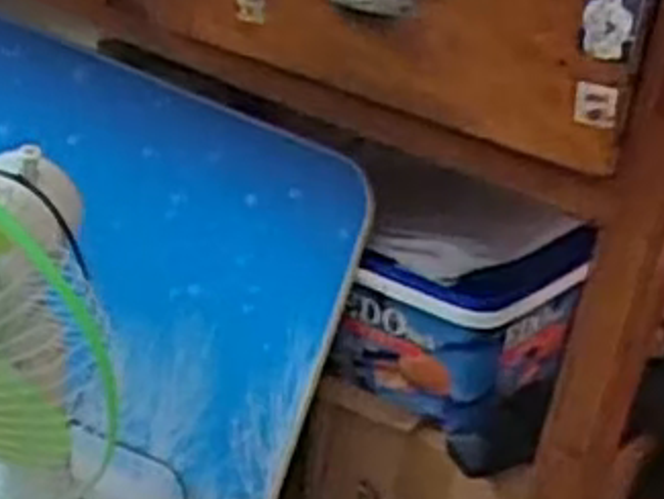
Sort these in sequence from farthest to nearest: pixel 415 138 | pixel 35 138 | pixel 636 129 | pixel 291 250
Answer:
pixel 35 138 > pixel 291 250 > pixel 415 138 > pixel 636 129

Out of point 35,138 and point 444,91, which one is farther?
point 35,138

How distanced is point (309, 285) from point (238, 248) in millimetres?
71

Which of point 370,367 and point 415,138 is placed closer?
point 415,138

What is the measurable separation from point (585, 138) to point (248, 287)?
0.357 meters

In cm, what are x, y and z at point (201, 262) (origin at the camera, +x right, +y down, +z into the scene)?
(-11.0, 1.1, 102.6)

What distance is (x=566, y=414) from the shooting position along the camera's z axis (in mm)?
828

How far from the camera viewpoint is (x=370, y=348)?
3.229 feet

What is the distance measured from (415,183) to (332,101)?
95 millimetres

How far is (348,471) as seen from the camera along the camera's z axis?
3.375 feet

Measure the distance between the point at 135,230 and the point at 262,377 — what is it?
0.581 feet

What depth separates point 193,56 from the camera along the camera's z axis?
90.5cm

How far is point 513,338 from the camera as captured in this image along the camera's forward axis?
0.992m

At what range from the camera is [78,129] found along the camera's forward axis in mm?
1087

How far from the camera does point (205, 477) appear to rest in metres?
1.033

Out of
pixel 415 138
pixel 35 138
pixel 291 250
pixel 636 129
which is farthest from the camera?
pixel 35 138

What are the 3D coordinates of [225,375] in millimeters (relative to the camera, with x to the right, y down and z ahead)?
(-89, 105, 1024)

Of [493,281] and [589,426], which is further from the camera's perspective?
[493,281]

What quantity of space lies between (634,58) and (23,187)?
0.438 meters

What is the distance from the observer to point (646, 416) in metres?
1.097

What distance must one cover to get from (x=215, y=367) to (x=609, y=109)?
43.6cm

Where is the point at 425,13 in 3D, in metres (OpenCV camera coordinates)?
(0.059, -0.149, 0.771)

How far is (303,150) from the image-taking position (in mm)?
956
